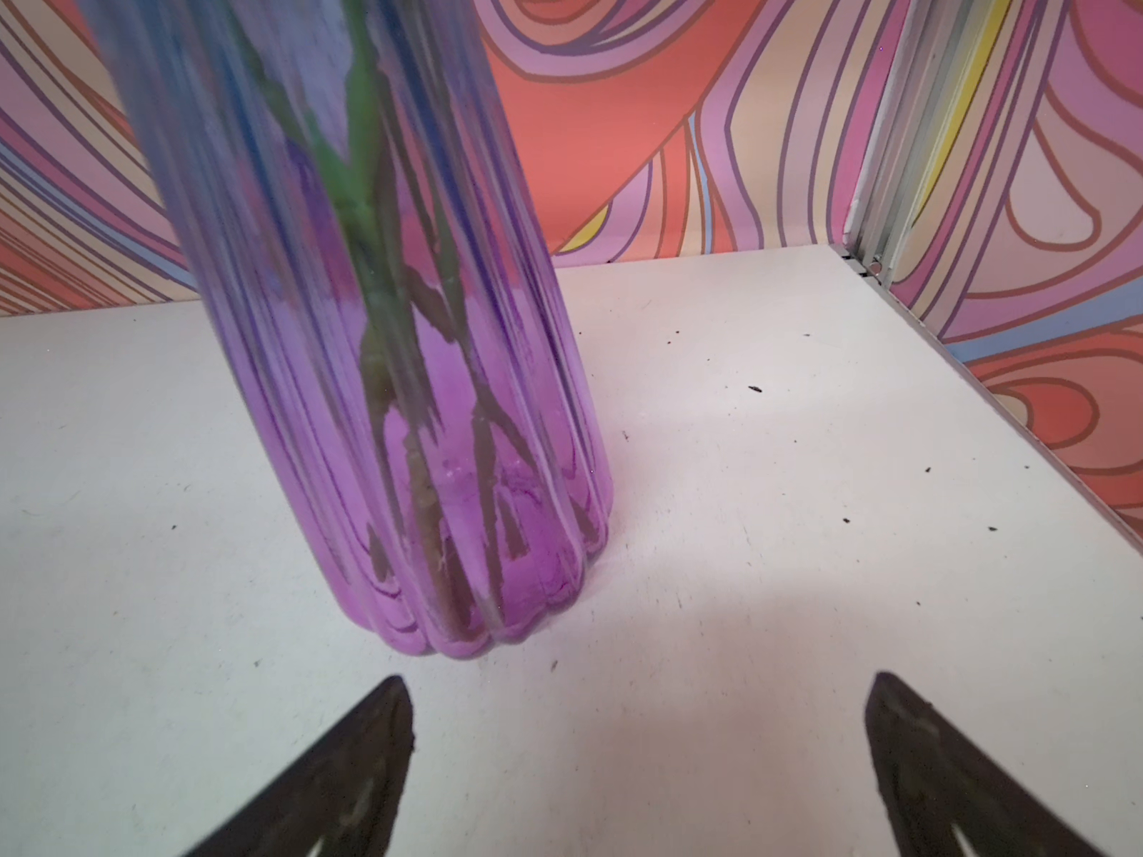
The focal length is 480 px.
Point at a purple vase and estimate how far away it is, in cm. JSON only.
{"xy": [318, 117], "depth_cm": 7.7}
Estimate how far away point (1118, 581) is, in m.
0.19
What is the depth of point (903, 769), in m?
0.08
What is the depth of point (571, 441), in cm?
14.4
